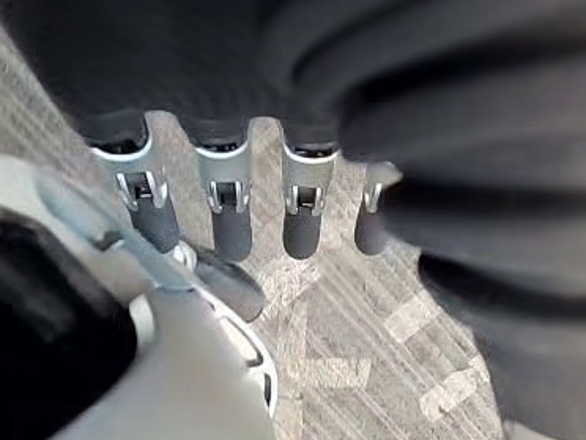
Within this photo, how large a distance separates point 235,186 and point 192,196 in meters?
0.46

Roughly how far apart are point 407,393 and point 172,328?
597 mm

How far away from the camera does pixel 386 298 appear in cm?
63.1

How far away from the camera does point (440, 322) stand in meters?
0.63

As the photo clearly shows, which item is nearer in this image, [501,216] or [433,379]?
[501,216]

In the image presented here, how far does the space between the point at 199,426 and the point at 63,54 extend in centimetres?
6.5

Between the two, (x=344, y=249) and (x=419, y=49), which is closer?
(x=419, y=49)

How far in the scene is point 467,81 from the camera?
5.1cm

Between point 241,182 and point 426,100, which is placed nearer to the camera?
point 426,100

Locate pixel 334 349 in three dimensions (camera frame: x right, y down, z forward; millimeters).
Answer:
(58, 179, 640)

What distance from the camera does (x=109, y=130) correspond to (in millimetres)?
118

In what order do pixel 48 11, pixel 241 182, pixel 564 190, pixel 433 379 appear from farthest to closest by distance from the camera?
pixel 433 379 → pixel 241 182 → pixel 48 11 → pixel 564 190

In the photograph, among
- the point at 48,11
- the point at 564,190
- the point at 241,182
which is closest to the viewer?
the point at 564,190

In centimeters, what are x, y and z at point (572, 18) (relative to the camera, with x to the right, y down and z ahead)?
(2.5, -1.7, 4.3)

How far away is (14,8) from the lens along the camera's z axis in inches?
2.89

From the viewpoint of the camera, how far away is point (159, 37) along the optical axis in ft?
0.24

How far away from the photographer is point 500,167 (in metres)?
0.06

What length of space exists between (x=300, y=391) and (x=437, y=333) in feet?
0.69

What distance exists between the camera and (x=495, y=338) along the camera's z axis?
0.238 ft

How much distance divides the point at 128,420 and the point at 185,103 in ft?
0.18

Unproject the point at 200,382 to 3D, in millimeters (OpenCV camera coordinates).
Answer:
(-19, 33, 95)

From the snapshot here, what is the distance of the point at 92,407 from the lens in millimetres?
84

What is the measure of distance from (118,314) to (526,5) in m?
0.10
